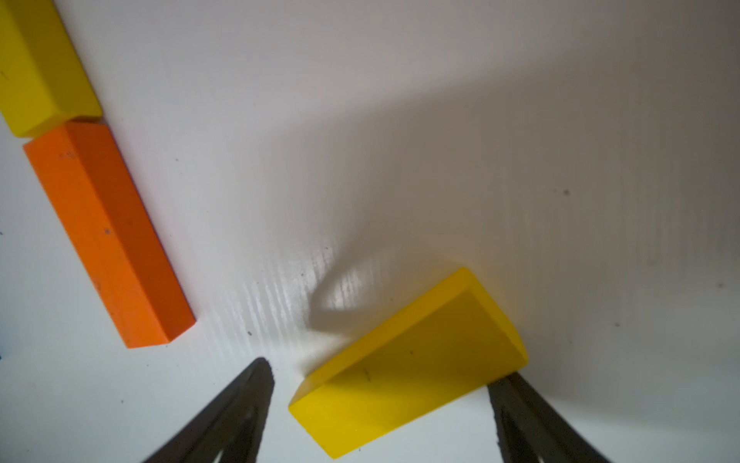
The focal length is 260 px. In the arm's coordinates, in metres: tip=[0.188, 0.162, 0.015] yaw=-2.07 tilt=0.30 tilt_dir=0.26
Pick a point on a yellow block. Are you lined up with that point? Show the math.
Yellow block: at (448, 346)
Going straight down, the gripper lands at: (377, 373)
Offset right in the image ≈ 0.025 m
Offset up in the image ≈ 0.016 m
Image right, in the arm's axes = (cos(yaw), sin(yaw)) = (cos(-2.07), sin(-2.07)) = (-0.479, -0.878)
Image up, in the arm's axes = (-sin(yaw), cos(yaw)) = (0.878, -0.479)
Move = offset right × image right + offset up × image up = 0.025 × (-0.479, -0.878) + 0.016 × (0.878, -0.479) = (0.002, -0.030) m
New position = tip + move = (0.188, 0.162) + (0.002, -0.030) = (0.190, 0.132) m
Distance to move = √(0.002² + (-0.030)²) = 0.030 m
Lined up (within 0.02 m)? 0.030 ≥ 0.02, so no
